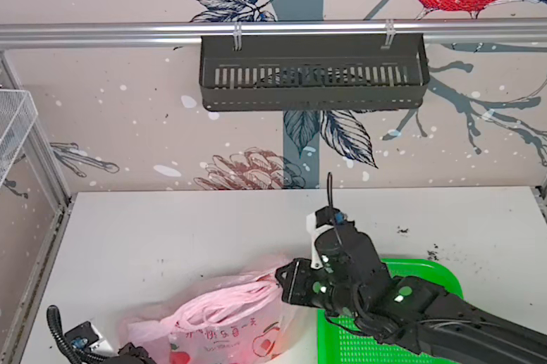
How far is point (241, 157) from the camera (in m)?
1.224
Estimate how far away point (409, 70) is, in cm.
97.5
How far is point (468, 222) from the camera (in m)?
1.210
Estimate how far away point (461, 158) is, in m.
1.230
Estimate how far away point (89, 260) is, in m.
1.127
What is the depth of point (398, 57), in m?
0.960
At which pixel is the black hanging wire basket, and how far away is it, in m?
(260, 74), 1.103 m
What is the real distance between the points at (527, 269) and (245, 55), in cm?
74.3
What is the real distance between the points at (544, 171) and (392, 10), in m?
0.587
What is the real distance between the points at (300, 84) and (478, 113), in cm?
40.2
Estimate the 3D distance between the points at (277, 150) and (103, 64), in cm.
42.0
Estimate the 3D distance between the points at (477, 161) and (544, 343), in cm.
82.0
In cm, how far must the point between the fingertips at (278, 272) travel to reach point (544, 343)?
41.5
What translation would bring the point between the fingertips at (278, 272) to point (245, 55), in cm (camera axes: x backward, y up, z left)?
-14.8, 40.1, 6.3
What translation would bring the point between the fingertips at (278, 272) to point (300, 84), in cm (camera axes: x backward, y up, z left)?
-27.3, 38.4, -4.6
